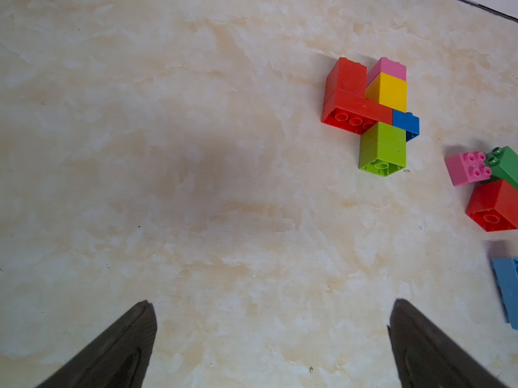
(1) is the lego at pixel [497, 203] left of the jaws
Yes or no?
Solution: No
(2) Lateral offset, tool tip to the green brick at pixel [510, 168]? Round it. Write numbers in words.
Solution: Right twenty-seven centimetres
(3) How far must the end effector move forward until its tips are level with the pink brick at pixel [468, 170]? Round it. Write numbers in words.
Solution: Nineteen centimetres
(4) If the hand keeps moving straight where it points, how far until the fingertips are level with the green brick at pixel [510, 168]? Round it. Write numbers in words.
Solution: Eighteen centimetres
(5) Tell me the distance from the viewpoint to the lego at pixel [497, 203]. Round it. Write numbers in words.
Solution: Twenty-five centimetres
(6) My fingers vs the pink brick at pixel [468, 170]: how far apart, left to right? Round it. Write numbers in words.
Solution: Right twenty-two centimetres
